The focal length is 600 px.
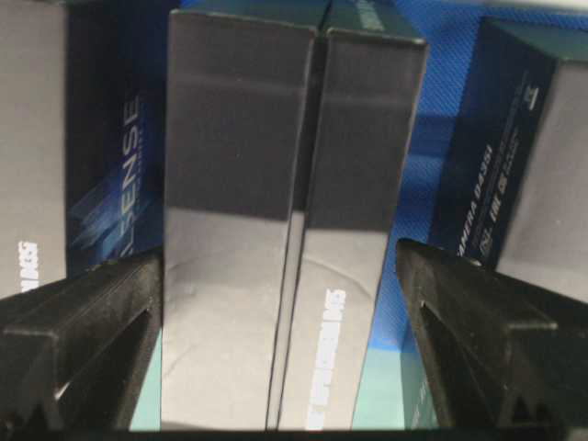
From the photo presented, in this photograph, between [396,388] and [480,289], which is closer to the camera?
[480,289]

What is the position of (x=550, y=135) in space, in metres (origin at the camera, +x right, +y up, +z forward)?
(0.057, 0.021, 0.132)

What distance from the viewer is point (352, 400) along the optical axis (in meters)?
0.16

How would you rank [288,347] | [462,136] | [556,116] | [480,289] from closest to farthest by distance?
[480,289] < [556,116] < [288,347] < [462,136]

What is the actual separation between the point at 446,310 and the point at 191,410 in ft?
0.28

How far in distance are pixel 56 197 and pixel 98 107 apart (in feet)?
0.09

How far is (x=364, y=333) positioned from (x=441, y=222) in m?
0.08

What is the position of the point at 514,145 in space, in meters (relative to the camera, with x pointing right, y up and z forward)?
(0.054, 0.021, 0.144)

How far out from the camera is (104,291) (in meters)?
0.11

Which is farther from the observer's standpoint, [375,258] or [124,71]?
[124,71]

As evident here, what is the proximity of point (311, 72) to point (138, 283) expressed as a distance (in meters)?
0.06

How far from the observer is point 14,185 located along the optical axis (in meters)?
0.15

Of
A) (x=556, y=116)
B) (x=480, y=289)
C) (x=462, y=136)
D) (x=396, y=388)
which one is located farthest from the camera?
(x=396, y=388)

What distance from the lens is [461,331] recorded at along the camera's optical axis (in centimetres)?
11.3

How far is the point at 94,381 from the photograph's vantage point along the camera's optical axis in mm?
124

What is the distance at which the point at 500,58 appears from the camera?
6.74 inches

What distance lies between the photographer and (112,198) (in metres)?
0.18

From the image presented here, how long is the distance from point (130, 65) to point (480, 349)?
0.13 metres

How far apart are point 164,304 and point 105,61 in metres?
0.07

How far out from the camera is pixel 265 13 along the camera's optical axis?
13.3 cm

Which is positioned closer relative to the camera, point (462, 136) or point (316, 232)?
point (316, 232)

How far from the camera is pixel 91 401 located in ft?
0.40

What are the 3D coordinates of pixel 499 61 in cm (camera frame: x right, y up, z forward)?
(6.0, 4.9, 17.2)
